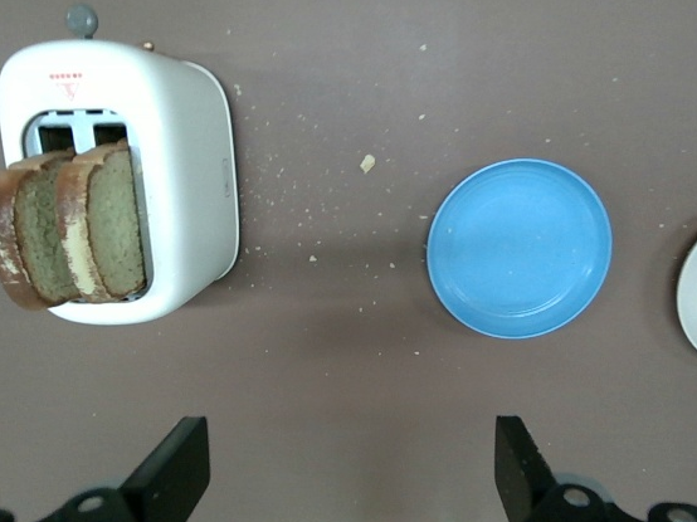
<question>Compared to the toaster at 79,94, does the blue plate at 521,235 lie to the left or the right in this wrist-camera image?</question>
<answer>right</answer>
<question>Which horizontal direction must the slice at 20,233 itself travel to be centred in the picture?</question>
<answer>right</answer>
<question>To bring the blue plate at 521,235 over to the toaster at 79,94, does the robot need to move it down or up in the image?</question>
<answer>up</answer>
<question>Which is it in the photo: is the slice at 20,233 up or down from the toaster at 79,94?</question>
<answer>down</answer>
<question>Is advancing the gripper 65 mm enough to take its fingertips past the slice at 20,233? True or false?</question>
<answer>False</answer>
